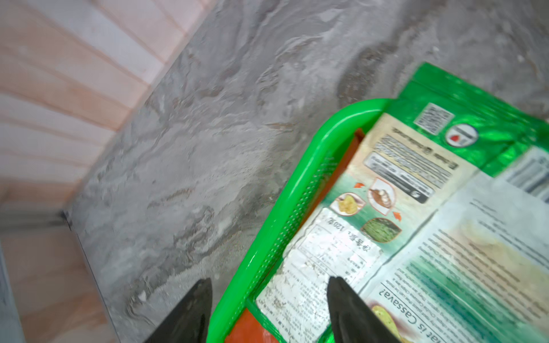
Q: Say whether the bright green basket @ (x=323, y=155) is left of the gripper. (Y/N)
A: N
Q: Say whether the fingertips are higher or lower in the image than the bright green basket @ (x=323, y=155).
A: lower
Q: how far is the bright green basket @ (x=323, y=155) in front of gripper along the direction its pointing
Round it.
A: approx. 0.12 m
